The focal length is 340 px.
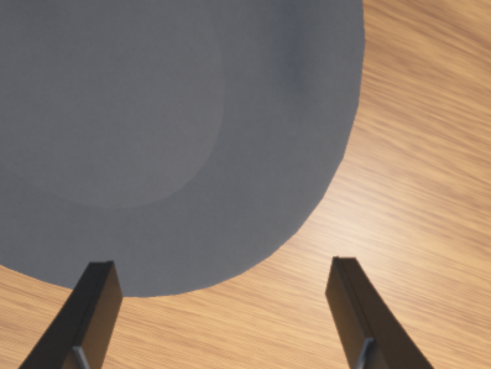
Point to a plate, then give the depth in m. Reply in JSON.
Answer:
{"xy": [103, 80], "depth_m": 0.134}

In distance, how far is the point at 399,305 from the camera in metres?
0.19

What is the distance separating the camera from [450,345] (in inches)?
7.92

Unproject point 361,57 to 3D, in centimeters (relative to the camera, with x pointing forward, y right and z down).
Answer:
(10.4, 3.4, -3.7)

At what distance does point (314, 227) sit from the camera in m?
0.17

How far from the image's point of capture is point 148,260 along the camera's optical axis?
0.554 feet

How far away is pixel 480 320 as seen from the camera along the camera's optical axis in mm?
187

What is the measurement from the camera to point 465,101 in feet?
0.42

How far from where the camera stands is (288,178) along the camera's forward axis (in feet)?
0.44

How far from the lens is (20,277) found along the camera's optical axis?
0.689 feet
